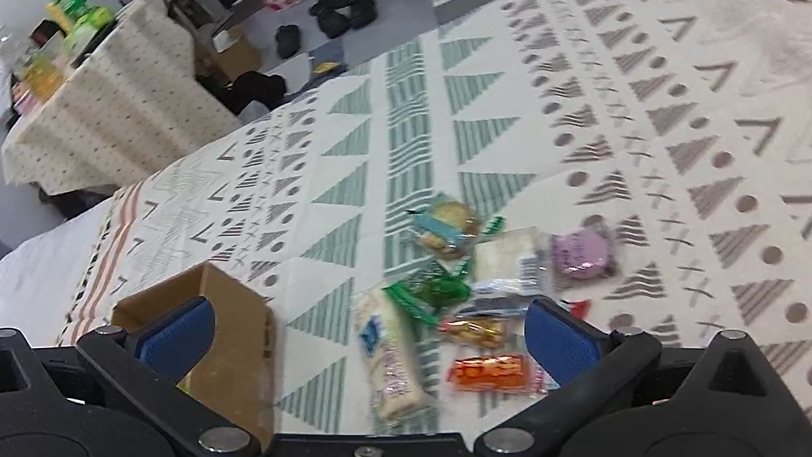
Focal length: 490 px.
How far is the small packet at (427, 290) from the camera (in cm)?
37.2
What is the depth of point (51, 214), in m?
1.600
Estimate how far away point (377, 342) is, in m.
0.347
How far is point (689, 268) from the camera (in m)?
0.274
